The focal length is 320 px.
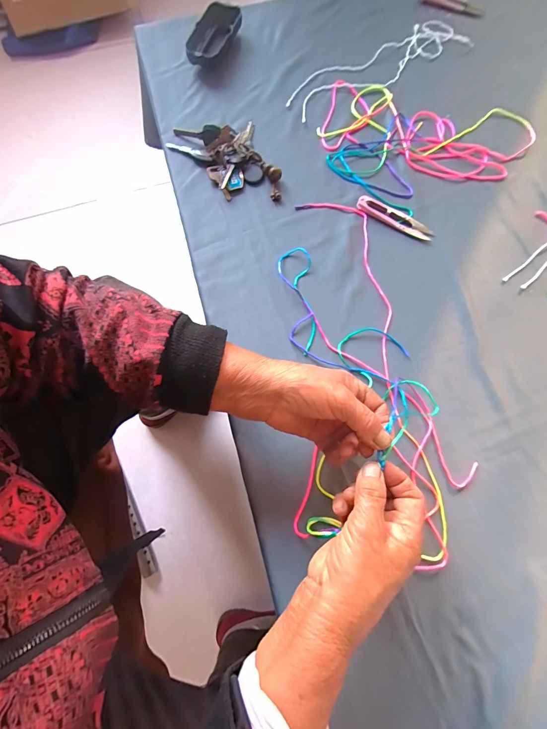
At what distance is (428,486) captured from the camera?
0.332m

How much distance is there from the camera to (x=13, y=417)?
0.298m

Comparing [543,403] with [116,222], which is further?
[116,222]

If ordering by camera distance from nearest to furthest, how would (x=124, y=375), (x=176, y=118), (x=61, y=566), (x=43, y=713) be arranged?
(x=43, y=713) → (x=61, y=566) → (x=124, y=375) → (x=176, y=118)

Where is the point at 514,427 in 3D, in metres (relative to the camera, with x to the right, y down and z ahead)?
(0.257, 0.068, 0.345)

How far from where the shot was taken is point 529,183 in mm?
431

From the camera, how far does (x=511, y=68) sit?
19.42 inches

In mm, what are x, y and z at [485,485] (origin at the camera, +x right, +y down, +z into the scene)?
(218, 125, 333)

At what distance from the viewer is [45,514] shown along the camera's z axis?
0.741ft

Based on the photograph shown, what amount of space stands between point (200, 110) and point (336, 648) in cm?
64.0

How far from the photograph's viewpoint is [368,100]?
1.563 ft

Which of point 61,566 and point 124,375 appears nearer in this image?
point 61,566

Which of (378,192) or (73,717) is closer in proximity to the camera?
(73,717)

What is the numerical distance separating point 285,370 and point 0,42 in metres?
1.778

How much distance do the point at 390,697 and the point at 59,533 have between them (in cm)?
31.8

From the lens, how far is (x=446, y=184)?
0.432m

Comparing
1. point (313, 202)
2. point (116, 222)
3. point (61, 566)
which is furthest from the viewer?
point (116, 222)

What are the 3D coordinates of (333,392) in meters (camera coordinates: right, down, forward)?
(0.048, 0.022, 0.259)

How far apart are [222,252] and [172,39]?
412 mm

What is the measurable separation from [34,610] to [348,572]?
0.631ft

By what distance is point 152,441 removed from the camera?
77.3 centimetres

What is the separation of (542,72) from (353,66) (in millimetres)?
279

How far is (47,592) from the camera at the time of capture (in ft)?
0.641
